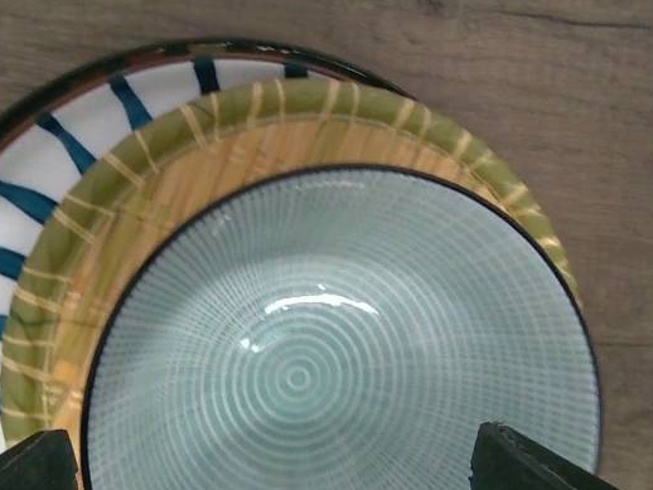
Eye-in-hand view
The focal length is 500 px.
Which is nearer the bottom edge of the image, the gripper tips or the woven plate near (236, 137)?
the gripper tips
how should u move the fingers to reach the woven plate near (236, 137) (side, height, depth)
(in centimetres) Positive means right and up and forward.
(-1.1, 4.8, 7.6)
